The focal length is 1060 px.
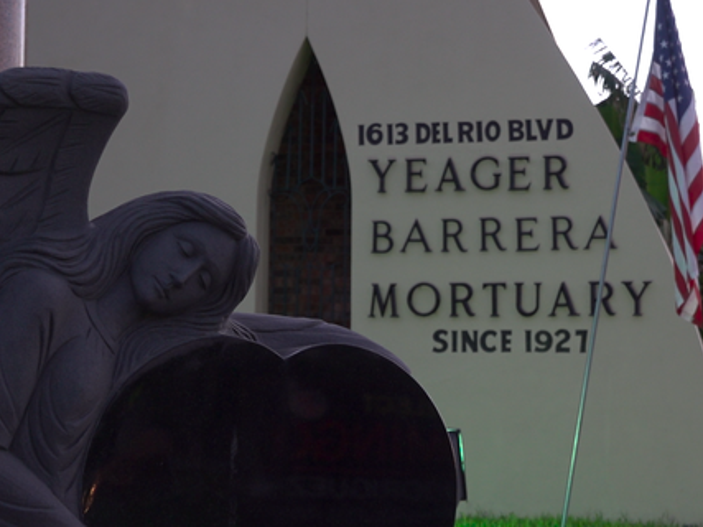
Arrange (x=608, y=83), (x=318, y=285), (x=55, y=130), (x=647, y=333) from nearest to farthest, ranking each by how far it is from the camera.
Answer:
(x=55, y=130)
(x=647, y=333)
(x=318, y=285)
(x=608, y=83)

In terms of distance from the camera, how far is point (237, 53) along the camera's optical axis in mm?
9306

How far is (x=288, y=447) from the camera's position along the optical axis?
2.94m

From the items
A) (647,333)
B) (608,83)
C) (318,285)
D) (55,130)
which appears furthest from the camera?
(608,83)

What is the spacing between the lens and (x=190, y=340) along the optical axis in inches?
112

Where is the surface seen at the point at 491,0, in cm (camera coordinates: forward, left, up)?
(891, -118, 221)

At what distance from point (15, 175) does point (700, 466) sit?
6.69m

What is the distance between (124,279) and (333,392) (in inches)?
25.7

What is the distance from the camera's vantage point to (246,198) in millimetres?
9199

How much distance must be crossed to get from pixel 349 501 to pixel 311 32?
22.3 ft

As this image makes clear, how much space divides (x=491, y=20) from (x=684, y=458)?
391cm

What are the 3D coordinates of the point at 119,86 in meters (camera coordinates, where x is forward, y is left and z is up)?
(2.76, 0.59, 0.45)

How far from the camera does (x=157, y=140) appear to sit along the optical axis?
9.37 meters

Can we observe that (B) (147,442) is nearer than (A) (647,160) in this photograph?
Yes

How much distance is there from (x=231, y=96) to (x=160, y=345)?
6688 mm

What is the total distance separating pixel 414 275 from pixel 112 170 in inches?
111

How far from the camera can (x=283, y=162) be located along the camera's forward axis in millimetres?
9698

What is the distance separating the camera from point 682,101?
684cm

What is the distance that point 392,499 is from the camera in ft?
9.86

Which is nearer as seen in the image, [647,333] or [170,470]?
[170,470]

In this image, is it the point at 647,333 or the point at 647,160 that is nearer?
the point at 647,333

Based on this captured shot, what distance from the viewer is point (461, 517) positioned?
8306 mm

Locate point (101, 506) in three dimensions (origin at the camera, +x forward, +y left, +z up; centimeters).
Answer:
(274, 63, -62)
